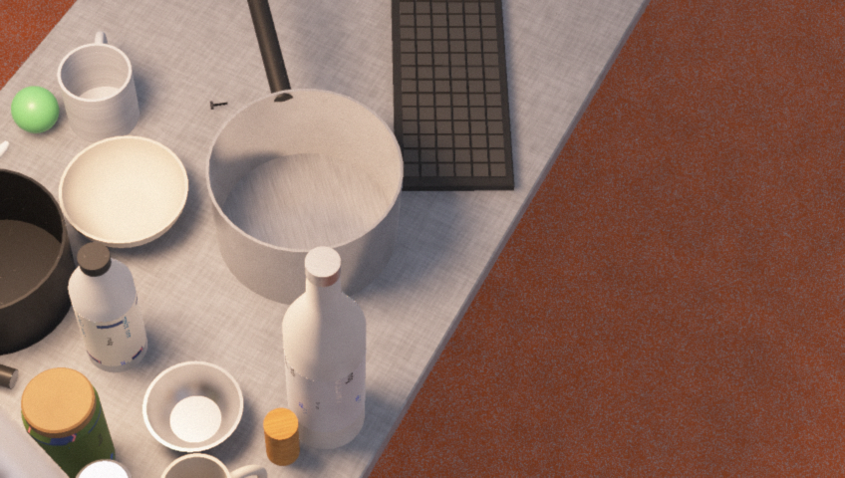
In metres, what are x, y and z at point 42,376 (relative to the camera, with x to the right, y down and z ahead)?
(-0.348, 0.126, 1.462)

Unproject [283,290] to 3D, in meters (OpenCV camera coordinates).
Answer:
(-0.143, 0.053, 1.642)

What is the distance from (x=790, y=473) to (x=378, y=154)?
1038 millimetres

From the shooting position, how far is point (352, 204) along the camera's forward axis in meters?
1.731

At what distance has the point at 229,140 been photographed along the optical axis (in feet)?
5.479

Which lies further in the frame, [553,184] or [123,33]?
[553,184]

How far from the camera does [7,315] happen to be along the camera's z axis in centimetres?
156.0

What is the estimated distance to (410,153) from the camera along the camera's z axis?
1.753m

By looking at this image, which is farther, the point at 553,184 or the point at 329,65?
the point at 553,184

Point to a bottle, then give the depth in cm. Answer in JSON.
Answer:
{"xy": [325, 356], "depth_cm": 142.1}

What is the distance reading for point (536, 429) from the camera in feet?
8.015

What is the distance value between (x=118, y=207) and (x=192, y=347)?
18.9 cm

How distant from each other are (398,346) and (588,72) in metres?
0.420

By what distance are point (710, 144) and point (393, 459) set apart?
0.800m

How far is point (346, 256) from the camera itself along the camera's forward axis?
159.7 centimetres

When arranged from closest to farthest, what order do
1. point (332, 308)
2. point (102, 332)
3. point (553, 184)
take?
1. point (332, 308)
2. point (102, 332)
3. point (553, 184)

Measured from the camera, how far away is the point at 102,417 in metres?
1.482

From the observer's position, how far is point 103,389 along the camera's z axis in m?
1.609
